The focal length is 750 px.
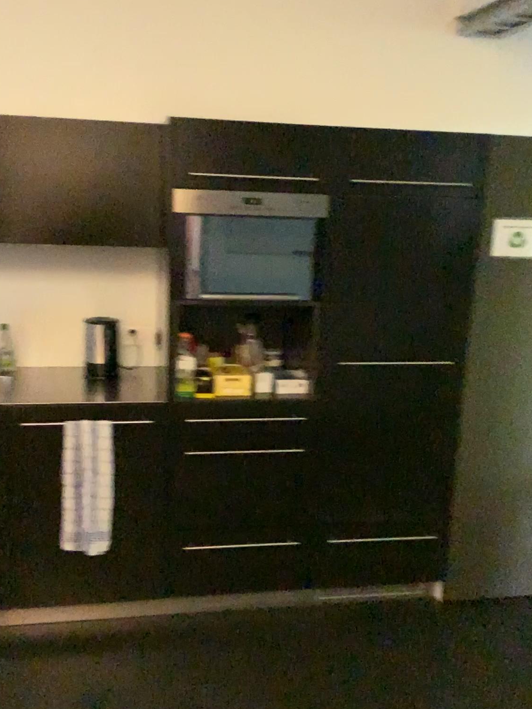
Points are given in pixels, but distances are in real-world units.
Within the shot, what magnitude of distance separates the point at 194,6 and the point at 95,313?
131 cm

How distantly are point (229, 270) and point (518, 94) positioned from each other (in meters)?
1.70

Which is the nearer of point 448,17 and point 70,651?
point 70,651

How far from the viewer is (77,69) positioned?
2.98 metres

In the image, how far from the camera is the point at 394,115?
3.29m

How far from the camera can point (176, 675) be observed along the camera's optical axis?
255 centimetres

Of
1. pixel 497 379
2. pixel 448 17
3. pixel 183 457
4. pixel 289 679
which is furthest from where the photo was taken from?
pixel 448 17

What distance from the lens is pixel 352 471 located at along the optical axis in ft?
9.63

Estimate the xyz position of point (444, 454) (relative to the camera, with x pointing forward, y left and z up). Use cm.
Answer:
(301, -72, -40)

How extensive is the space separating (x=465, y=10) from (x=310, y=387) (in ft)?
5.85

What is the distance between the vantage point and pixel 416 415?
295 cm

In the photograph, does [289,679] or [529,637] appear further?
[529,637]

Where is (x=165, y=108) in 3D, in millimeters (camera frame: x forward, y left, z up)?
(3081, 410, 1006)

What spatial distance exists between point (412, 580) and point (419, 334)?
3.43 feet

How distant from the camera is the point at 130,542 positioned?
2796 mm

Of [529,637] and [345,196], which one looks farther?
[529,637]

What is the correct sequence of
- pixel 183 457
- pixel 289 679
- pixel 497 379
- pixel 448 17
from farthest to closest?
pixel 448 17
pixel 497 379
pixel 183 457
pixel 289 679

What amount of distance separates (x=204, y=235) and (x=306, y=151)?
465mm

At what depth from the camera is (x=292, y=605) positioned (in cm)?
299

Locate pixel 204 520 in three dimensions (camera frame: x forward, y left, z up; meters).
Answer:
(2.84, 0.23, -0.64)

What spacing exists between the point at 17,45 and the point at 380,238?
1590 millimetres

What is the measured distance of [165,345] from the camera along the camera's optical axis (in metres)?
2.72

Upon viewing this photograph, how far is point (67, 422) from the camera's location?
2.64 m
